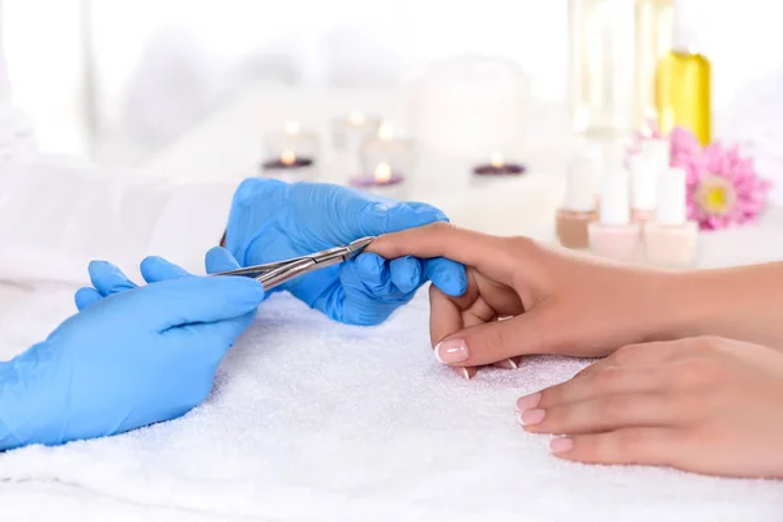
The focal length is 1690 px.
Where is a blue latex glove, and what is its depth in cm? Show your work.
Location: (336, 226)
Edge pixels: (231, 208), (463, 291)
Size in pixels = √((463 − 231)² + (291 − 208)²) = 246 px
Real size ≈ 15.2 cm
Depth = focal length × real size / size in pixels = 1690 × 15.2 / 246 = 104.4 cm
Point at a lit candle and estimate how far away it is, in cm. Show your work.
Location: (290, 153)
Edge pixels: (286, 180), (295, 120)
Size in pixels = √((295 − 286)² + (180 − 120)²) = 61 px
Real size ≈ 5.1 cm
Depth = focal length × real size / size in pixels = 1690 × 5.1 / 61 = 141.3 cm
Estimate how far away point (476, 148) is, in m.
1.460
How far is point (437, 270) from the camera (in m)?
0.994
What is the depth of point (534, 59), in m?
1.810
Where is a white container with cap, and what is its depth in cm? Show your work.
Location: (578, 200)
Edge pixels: (569, 247), (589, 149)
Size in pixels = √((589 − 569)² + (247 − 149)²) = 100 px
Real size ≈ 7.2 cm
Depth = focal length × real size / size in pixels = 1690 × 7.2 / 100 = 121.7 cm
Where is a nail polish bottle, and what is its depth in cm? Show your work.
Location: (671, 225)
Edge pixels: (670, 266), (674, 167)
Size in pixels = √((674 − 670)² + (266 − 167)²) = 99 px
Real size ≈ 6.9 cm
Depth = focal length × real size / size in pixels = 1690 × 6.9 / 99 = 117.8 cm
